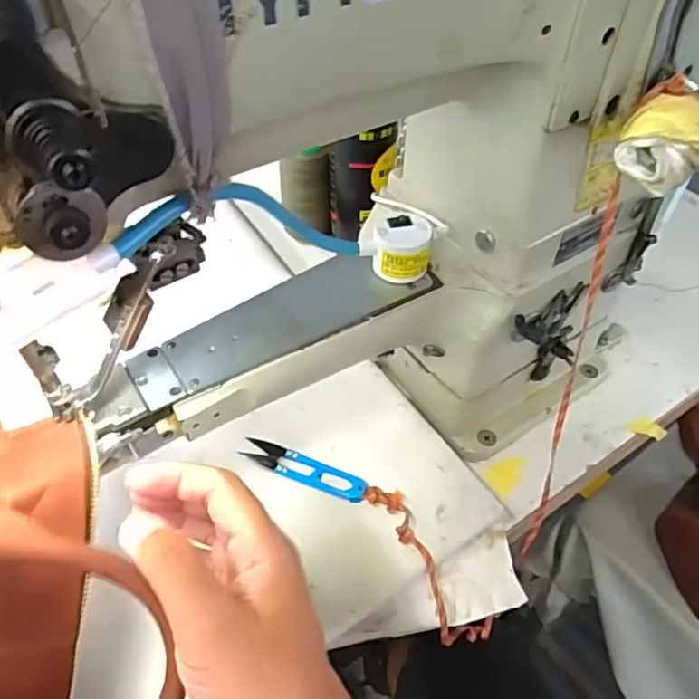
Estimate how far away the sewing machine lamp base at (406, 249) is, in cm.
36.7
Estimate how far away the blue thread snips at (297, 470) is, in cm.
43.1
